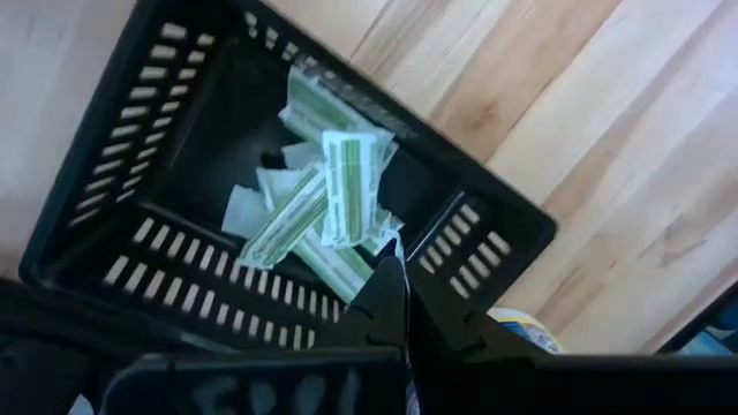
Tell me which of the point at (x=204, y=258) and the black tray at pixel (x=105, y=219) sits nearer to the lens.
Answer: black tray at pixel (x=105, y=219)
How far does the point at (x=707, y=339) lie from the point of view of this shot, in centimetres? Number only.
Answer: 28.6
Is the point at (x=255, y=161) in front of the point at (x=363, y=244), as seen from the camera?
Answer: yes
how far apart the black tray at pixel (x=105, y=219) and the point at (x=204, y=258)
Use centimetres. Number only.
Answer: 4.0
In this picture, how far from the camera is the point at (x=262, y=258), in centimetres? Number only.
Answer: 17.2
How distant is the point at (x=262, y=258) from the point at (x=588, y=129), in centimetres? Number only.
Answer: 17.6
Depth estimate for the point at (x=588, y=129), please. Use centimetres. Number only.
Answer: 19.2
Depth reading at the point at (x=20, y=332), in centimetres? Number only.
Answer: 15.8
